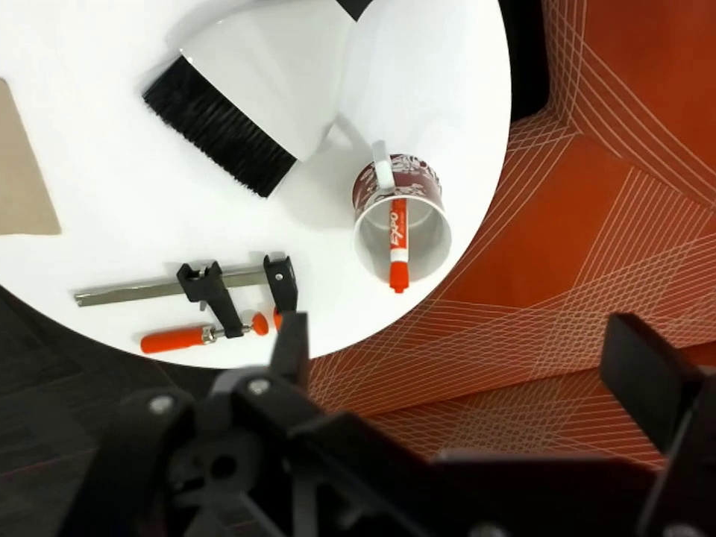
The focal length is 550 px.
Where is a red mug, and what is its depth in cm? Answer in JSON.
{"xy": [417, 179], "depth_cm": 49.9}
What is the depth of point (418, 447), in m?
1.118
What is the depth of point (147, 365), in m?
1.671
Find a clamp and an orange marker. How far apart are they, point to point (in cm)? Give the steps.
Clamp: at (219, 302), depth: about 60.6 cm
Orange marker: at (397, 232), depth: about 44.6 cm
Difference across the image: about 19.6 cm
Depth difference = 60.6 - 44.6 = 16.0 cm
Straight-line distance = sqrt(difference across the image^2 + depth difference^2) = sqrt(19.6^2 + 16.0^2) = 25.3 cm
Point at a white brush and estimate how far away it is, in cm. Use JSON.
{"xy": [279, 66], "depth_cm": 45.0}
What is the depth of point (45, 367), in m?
1.672
